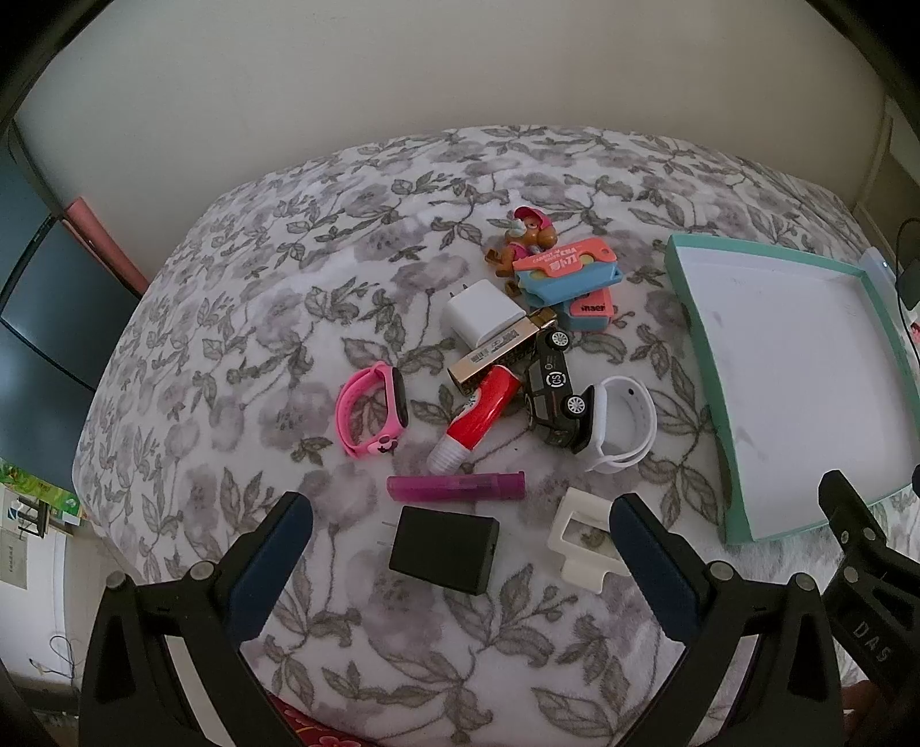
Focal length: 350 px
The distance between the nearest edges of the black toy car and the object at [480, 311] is 25 mm.
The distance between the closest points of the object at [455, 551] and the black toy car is 51 mm.
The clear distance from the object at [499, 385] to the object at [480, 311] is 21 mm.
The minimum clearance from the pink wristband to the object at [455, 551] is 45 mm.
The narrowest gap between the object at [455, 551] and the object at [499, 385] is 25 mm.
